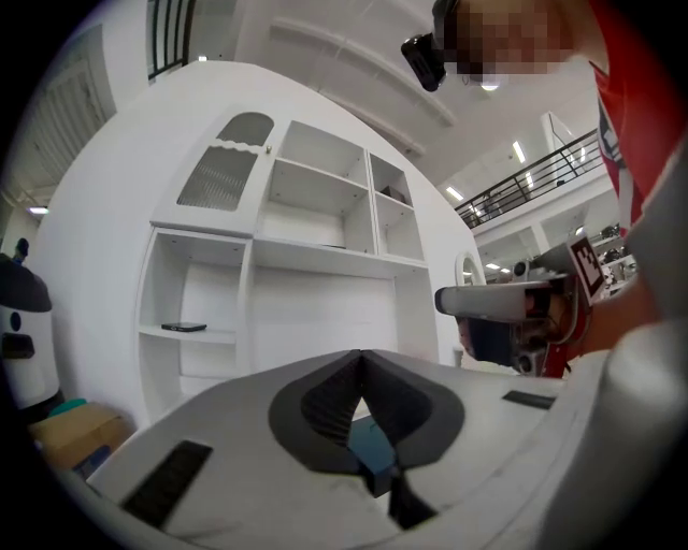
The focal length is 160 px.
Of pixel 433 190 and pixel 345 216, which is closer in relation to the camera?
pixel 345 216

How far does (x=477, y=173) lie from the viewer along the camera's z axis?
4.009 m

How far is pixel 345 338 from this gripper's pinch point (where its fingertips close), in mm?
598

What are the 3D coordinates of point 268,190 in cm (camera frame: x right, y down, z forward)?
(-28.1, -29.0, 49.5)

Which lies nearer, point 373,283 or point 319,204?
point 319,204

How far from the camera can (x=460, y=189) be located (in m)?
4.790

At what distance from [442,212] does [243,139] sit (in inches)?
67.70

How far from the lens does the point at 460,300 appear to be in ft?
0.405

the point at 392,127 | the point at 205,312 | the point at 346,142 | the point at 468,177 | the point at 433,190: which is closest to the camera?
the point at 205,312

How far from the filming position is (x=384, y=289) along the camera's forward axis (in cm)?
83.3

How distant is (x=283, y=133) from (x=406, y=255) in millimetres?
754

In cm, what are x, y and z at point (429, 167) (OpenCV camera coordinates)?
(264.6, -351.9, 446.0)

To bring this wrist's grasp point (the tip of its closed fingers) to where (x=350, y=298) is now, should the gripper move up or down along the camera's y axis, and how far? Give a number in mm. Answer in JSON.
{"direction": "down", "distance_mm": 58}

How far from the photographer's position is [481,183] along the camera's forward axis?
14.008ft

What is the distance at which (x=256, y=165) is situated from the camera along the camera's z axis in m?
0.399

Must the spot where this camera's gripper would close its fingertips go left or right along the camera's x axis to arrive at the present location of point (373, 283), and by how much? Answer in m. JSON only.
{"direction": "right", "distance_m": 0.116}

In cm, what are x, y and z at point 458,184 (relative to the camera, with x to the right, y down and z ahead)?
(378.9, -310.6, 457.8)

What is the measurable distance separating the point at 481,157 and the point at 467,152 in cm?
48.1

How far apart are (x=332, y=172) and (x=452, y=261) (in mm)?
1190

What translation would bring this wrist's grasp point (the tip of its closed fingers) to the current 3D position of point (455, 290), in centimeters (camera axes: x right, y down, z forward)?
(8.7, -3.8, 1.9)

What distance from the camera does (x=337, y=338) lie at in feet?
2.116

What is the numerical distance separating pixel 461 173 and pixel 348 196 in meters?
5.892

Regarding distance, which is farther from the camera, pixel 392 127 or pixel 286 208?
pixel 392 127

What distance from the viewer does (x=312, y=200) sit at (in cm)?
66.7

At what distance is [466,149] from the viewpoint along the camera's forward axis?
357.3 cm

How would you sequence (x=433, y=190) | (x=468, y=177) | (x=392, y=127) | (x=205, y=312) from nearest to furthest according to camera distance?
(x=205, y=312) < (x=433, y=190) < (x=392, y=127) < (x=468, y=177)

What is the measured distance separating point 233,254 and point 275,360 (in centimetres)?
39.0
